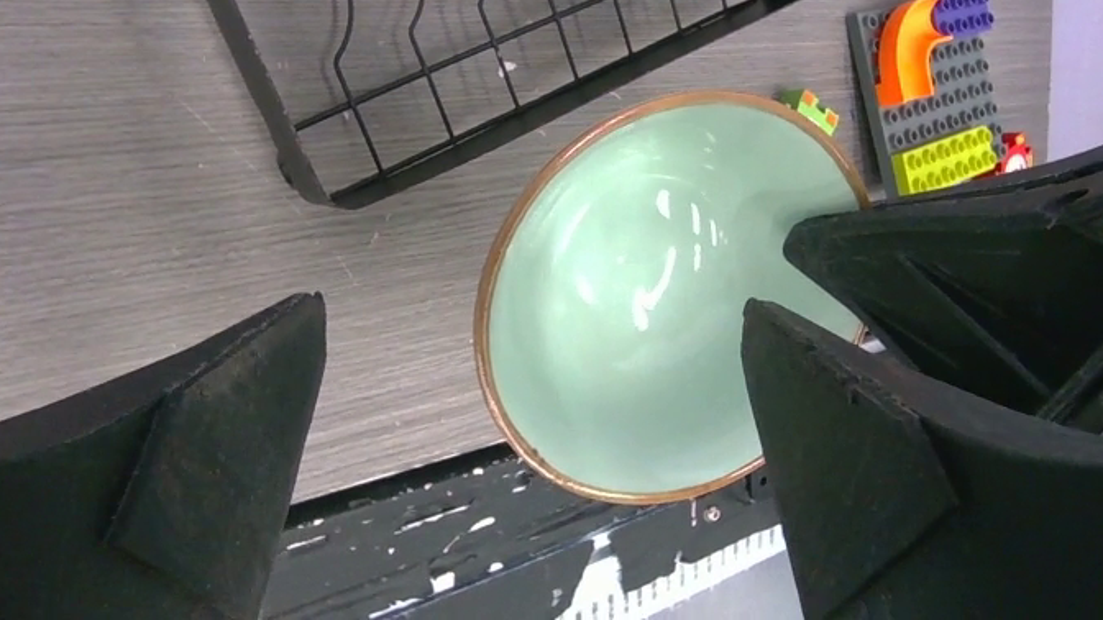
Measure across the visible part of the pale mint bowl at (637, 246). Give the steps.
Physical span ≈ 11.8 cm
Edges: (534, 468), (802, 118)
Span in the image = √((802 − 534)² + (468 − 118)²) = 441 px
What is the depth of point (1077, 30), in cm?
59.3
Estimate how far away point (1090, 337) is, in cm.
15.7
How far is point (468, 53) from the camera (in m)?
0.321
